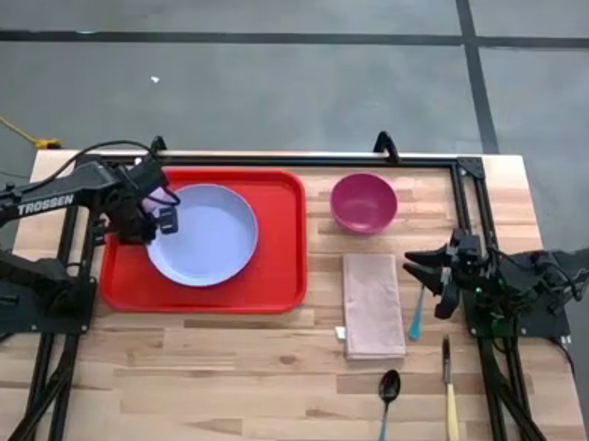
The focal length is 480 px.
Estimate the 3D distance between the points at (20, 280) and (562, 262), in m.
0.937
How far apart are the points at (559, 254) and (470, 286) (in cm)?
16.1
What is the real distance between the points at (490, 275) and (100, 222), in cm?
74.6
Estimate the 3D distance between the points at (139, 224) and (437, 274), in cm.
56.6
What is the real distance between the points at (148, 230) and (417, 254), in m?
0.528
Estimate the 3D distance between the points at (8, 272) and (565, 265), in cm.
94.3
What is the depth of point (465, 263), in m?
0.799
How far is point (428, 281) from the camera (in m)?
0.879
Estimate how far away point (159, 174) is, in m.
0.890
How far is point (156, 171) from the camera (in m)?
0.887
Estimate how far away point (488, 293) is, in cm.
84.2
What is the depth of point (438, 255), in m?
0.889
